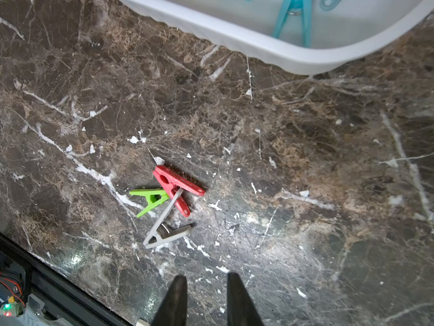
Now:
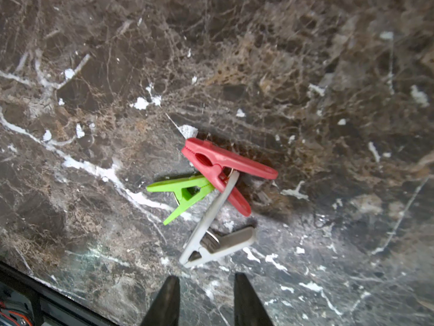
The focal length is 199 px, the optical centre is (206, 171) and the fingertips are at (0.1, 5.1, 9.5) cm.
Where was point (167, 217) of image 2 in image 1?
[139, 213]
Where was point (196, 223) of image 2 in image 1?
[157, 219]
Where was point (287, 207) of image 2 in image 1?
[210, 215]
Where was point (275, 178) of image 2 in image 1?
[204, 196]
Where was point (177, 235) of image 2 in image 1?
[145, 227]
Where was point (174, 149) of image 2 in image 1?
[150, 170]
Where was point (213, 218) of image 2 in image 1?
[165, 216]
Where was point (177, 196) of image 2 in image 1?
[147, 199]
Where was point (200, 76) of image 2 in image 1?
[169, 131]
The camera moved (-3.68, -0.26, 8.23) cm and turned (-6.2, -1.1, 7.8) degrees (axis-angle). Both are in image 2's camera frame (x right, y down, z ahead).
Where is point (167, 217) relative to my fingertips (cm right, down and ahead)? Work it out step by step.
Match in image 1: (139, 213)
Lens distortion: small
With the camera's turn undone = (139, 213) rotated by (6.2, 1.1, -7.8) degrees = (149, 199)
Disparity in x = 149 − 167 = -18 px
Pixels from centre = 149 − 206 = -57 px
Depth = (focal length × move right − pixels from centre × move ahead) / disparity = (199 × (-3.68) − (-57) × 8.23) / (-18) = (-732.32 − (-469.11)) / (-18) = -263.21 / (-18) = 14.6 cm
Right of the camera ≈ -2.8 cm
Down from the camera ≈ 3.1 cm
Offset = (right, down, depth) − fingertips = (-2.8, 3.1, 14.6) − (0.1, 5.1, 9.5) = (-2.9, -2.0, 5.1) cm
Between the fingers? no
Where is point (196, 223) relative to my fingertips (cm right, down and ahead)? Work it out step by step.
Match in image 1: (157, 219)
Lens distortion: small
With the camera's turn undone = (157, 219) rotated by (6.2, 1.1, -7.8) degrees = (167, 202)
Disparity in x = 167 − 196 = -29 px
Pixels from centre = 167 − 206 = -39 px
Depth = (focal length × move right − pixels from centre × move ahead) / disparity = (199 × (-3.68) − (-39) × 8.23) / (-29) = (-732.32 − (-320.97)) / (-29) = -411.35 / (-29) = 14.2 cm
Right of the camera ≈ -0.7 cm
Down from the camera ≈ 3.4 cm
Offset = (right, down, depth) − fingertips = (-0.7, 3.4, 14.2) − (0.1, 5.1, 9.5) = (-0.8, -1.7, 4.7) cm
Between the fingers? no
